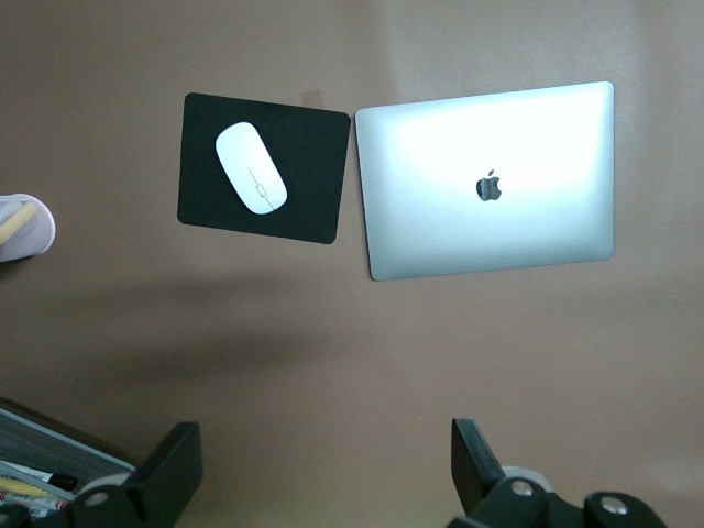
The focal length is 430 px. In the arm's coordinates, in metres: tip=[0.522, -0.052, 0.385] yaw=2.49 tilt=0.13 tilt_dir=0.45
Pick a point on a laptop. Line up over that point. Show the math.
Laptop: pixel (480, 182)
Going straight down, the gripper lands at: (364, 256)
Offset right in the picture: about 0.141 m
Offset up in the picture: about 0.092 m
Picture right, in the arm's axes = (cos(yaw), sin(yaw)) = (cos(2.49), sin(2.49)) = (-0.795, 0.606)
Picture up, in the arm's axes = (-sin(yaw), cos(yaw)) = (-0.606, -0.795)
Move = offset right * picture right + offset up * picture up = 0.141 * (-0.795, 0.606) + 0.092 * (-0.606, -0.795) = (-0.168, 0.012) m
Target = tip + move = (0.522, -0.052) + (-0.168, 0.012) = (0.354, -0.040) m
Distance to move = sqrt((-0.168)^2 + 0.012^2) = 0.168 m
Already lined up (within 0.02 m)? 0.168 >= 0.02, so no
